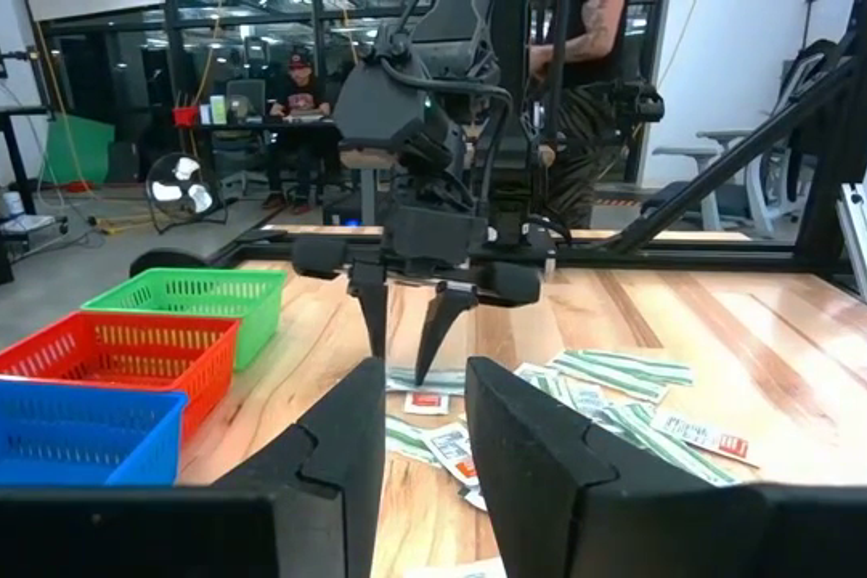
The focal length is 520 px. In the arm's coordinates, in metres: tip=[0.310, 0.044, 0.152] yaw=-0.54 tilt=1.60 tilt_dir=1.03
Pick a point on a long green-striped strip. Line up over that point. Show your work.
Long green-striped strip: at (582, 370)
Going straight down, the gripper lands: below the picture
Offset right in the picture: about 0.145 m
Offset up in the picture: about 0.292 m
Picture right, in the arm's axes = (cos(yaw), sin(yaw)) = (cos(-0.54), sin(-0.54)) = (0.858, -0.514)
Picture up, in the arm's axes = (-sin(yaw), cos(yaw)) = (0.514, 0.858)
Move = offset right * picture right + offset up * picture up = 0.145 * (0.858, -0.514) + 0.292 * (0.514, 0.858) = (0.274, 0.176) m
New position = tip + move = (0.310, 0.044) + (0.274, 0.176) = (0.584, 0.220) m
Length of the move = sqrt(0.274^2 + 0.176^2) = 0.326 m
Already lined up (within 0.02 m)? 0.326 >= 0.02, so no
